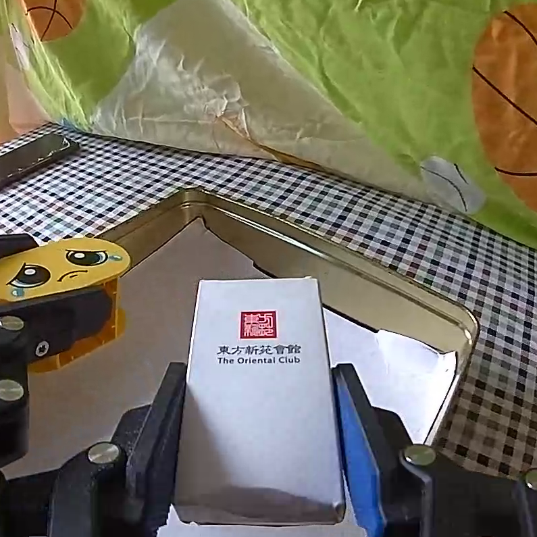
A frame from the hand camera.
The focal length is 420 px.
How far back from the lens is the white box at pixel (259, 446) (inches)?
3.7 inches

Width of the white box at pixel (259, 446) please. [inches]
1.5 inches

